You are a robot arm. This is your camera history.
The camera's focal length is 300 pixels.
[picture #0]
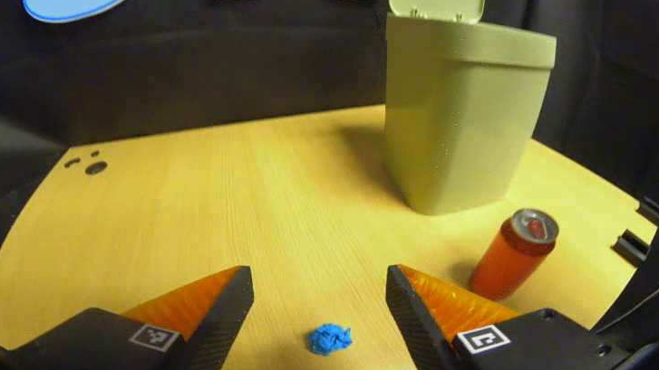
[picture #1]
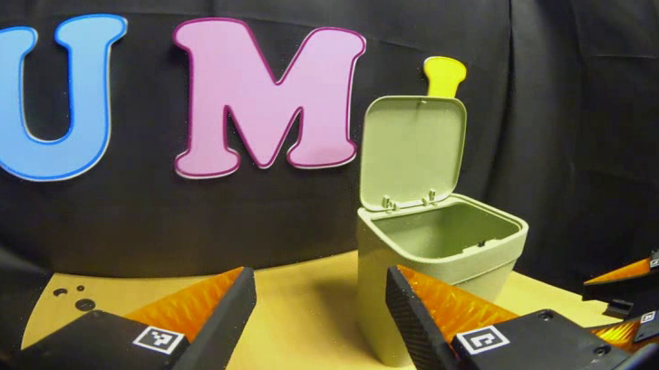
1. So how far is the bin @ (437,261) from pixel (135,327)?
~276 millimetres.
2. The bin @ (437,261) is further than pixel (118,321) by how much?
~210 millimetres.
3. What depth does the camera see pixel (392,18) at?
~515 millimetres.
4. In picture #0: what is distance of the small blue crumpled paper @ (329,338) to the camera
~231 millimetres.
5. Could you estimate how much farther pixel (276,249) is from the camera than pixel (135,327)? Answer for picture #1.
~543 millimetres.
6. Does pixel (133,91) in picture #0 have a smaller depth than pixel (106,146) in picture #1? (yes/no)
No.
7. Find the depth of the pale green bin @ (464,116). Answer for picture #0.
~285 millimetres.
